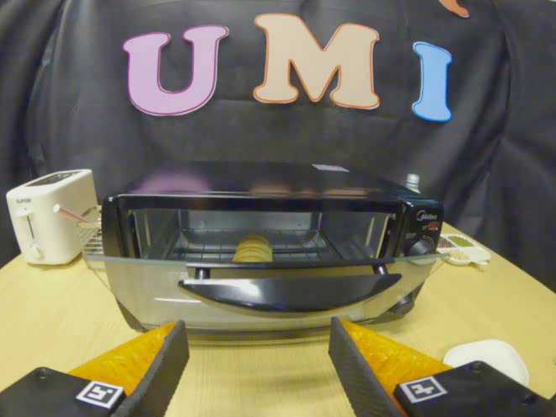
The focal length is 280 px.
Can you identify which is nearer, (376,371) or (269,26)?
(376,371)

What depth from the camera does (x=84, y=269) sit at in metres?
0.358

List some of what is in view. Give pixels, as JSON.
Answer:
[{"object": "black toaster oven", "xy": [272, 232]}, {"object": "dark curved handle", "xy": [289, 293]}, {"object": "white pop-up toaster", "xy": [50, 216]}, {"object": "white plate", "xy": [487, 357]}]

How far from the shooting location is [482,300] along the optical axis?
14.09 inches

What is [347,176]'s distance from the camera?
0.346 metres

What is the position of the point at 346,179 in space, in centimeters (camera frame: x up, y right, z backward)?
(4.0, 8.3, -32.5)

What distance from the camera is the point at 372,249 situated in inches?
11.42

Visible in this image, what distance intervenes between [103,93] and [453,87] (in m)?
1.065

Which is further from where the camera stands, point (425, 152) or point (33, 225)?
point (425, 152)

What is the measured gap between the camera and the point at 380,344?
108 millimetres

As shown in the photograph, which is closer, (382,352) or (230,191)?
(382,352)

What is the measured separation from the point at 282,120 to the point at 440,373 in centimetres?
69.0

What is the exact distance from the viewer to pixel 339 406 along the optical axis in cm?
19.2

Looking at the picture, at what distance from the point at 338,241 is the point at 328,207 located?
169 millimetres

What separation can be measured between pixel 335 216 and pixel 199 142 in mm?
447

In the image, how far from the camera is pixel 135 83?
1.960 feet

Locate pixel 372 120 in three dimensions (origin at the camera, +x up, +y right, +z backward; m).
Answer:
(0.283, 0.266, -0.702)

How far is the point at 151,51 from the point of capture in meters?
0.570
